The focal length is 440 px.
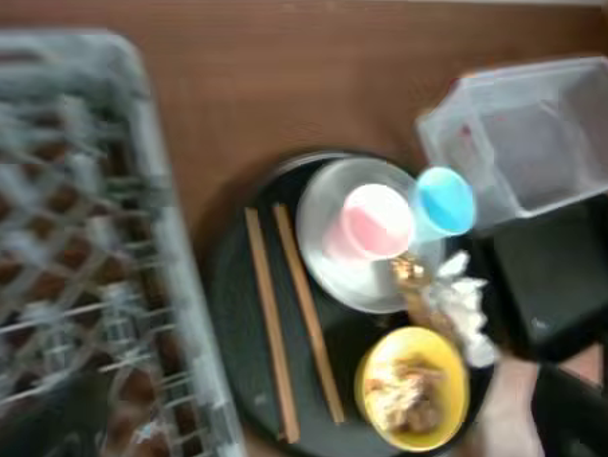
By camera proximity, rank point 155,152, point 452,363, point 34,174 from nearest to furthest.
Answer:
point 155,152 → point 34,174 → point 452,363

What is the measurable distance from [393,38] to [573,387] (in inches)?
25.32

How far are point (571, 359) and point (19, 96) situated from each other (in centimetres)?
68.6

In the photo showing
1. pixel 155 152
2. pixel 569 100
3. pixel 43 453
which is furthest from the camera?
pixel 569 100

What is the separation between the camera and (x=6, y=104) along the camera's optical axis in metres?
0.42

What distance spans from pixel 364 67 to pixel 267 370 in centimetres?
41.7

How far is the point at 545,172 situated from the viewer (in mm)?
661

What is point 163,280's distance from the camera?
420 millimetres

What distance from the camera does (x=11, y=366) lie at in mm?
363

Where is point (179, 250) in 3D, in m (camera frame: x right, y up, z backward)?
(-0.098, -0.018, -0.348)

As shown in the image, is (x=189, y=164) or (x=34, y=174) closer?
(x=34, y=174)

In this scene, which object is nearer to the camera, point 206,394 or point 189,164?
point 206,394

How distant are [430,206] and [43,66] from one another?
403 mm

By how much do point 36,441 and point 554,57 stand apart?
92.1 centimetres

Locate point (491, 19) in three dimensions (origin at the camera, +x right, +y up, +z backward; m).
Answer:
(0.322, 0.357, -0.732)

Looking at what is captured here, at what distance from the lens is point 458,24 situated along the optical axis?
0.70 meters

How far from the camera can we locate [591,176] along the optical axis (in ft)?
2.25

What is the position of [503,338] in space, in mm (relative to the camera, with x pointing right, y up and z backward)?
(260, -142, -551)

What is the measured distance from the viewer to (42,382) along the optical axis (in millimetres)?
367

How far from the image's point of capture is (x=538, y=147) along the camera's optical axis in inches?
26.43

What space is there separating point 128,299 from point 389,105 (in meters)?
0.41

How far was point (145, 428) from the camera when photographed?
1.259 feet

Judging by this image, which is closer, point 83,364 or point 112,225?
point 83,364
